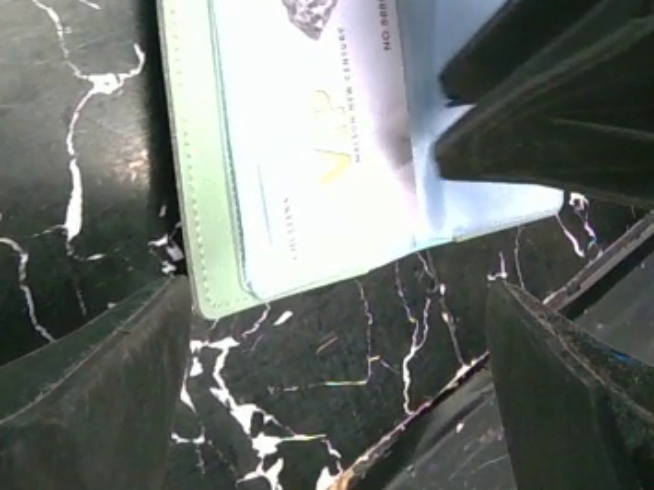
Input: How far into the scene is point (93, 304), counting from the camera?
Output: Point (93, 304) is at a depth of 18.7 centimetres.
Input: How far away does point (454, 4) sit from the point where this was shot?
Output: Seen from the camera, point (454, 4) lies at a depth of 22.4 centimetres.
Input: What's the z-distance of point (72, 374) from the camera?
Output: Point (72, 374) sits 9.5 centimetres from the camera.
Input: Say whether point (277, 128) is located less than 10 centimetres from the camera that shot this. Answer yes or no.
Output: no
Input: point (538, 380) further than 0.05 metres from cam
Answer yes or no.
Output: yes
